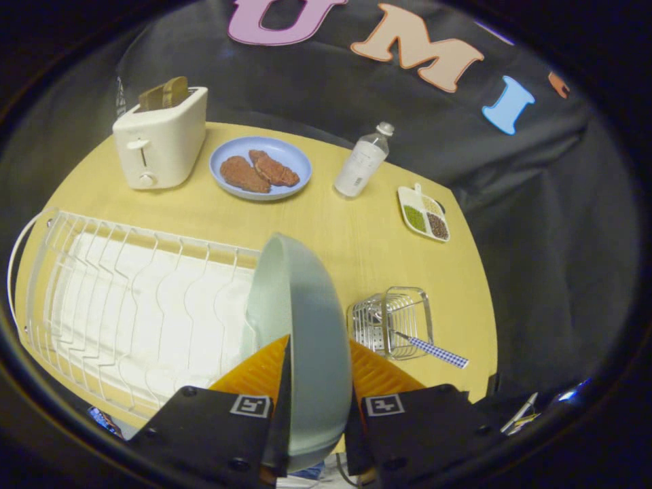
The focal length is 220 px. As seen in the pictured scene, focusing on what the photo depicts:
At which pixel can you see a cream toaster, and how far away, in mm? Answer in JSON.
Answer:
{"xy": [159, 139], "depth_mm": 206}

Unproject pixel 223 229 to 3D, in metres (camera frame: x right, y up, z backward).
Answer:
(-0.154, 0.028, -0.311)

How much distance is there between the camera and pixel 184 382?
0.567 ft

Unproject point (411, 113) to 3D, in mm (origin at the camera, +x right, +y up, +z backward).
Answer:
(271, 481, -548)

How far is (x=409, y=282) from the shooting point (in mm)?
399

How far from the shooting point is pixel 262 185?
0.37 m

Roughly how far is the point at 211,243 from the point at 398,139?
685 millimetres

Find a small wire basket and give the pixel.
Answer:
(399, 316)

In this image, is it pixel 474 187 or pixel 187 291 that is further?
pixel 474 187

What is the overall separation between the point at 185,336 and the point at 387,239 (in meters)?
0.40

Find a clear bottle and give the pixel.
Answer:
[360, 161]

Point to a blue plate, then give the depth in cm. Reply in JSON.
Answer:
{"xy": [260, 168], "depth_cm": 39.4}

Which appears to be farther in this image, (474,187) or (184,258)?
(474,187)

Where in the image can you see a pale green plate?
(304, 318)

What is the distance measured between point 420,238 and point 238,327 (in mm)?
429

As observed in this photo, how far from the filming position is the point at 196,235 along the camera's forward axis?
0.29 metres

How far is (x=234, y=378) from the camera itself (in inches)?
3.08

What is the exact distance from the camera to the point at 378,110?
56.1 cm

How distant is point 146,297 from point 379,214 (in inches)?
18.13

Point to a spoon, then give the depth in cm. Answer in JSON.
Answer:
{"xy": [423, 346], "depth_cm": 21.0}

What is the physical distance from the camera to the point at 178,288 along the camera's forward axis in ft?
0.76

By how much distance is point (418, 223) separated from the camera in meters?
0.49

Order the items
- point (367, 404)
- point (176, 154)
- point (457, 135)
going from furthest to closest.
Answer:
point (457, 135) > point (176, 154) > point (367, 404)
